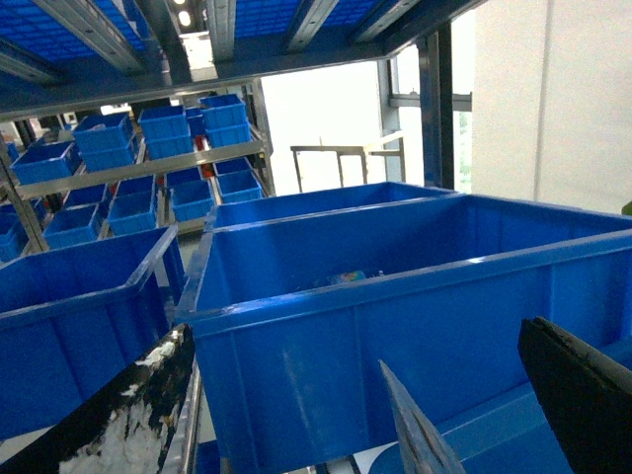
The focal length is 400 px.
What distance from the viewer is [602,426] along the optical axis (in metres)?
0.075

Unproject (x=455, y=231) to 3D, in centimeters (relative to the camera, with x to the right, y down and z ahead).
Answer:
(23.9, -2.7, 73.3)

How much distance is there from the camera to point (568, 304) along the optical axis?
394 mm

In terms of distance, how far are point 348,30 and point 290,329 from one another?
0.721m

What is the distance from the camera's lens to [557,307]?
15.37 inches

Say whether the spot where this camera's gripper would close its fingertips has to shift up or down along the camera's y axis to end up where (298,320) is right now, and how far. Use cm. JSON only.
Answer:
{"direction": "down", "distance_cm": 3.6}

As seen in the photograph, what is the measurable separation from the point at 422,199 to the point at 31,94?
0.740 meters

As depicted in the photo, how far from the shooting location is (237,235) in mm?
633

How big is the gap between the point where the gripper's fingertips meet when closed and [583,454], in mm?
52

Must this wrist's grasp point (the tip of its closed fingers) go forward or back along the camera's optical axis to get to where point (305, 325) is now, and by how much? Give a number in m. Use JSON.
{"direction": "forward", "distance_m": 0.220}

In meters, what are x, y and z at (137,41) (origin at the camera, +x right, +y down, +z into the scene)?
(-0.318, -0.347, 0.669)

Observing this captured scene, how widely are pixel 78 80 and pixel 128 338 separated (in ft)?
1.740

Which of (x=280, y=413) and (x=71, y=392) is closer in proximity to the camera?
(x=280, y=413)

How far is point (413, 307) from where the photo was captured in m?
0.341

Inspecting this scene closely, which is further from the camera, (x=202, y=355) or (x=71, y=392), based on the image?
(x=71, y=392)

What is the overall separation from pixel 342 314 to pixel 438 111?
618 mm

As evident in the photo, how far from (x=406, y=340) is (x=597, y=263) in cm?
21.2

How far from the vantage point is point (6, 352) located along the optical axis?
0.484 metres

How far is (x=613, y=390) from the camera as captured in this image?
0.072m

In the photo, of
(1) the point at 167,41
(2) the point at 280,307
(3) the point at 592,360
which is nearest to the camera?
(3) the point at 592,360

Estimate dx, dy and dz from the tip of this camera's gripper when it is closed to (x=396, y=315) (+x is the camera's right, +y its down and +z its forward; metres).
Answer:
(0.052, 0.036, 0.239)

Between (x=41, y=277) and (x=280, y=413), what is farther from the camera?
(x=41, y=277)

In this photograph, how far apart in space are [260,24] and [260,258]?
0.429 meters

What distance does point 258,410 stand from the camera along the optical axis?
1.093 ft

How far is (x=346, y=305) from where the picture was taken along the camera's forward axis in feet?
1.043

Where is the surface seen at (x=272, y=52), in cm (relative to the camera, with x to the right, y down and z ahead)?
(-11.1, -40.1, 81.8)

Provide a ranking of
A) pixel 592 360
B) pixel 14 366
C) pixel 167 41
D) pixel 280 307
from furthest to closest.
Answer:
pixel 167 41 → pixel 14 366 → pixel 280 307 → pixel 592 360
